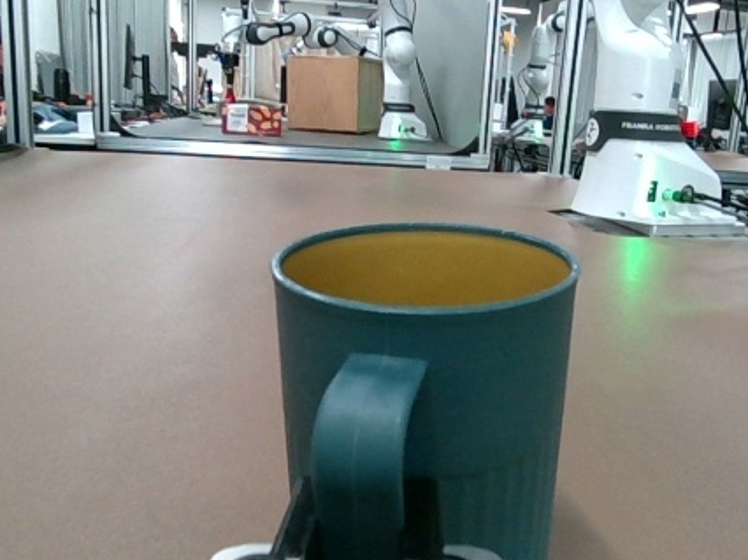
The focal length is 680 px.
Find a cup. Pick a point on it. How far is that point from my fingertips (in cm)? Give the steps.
Where the fingertips would meet: pixel (364, 518), depth ≈ 16.4 cm
Cup: pixel (424, 332), depth ≈ 13.9 cm
Ahead = object depth - fingertip depth = 13.9 - 16.4 = -2.5 cm
Right of the fingertips ≈ 1.4 cm
Down from the fingertips ≈ -4.8 cm
Distance = √(ahead² + right² + down²) = √((-2.5)² + 1.4² + (-4.8)²) = 5.6 cm
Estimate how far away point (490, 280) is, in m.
0.201
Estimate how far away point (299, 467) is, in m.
0.164
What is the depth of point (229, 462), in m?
0.253
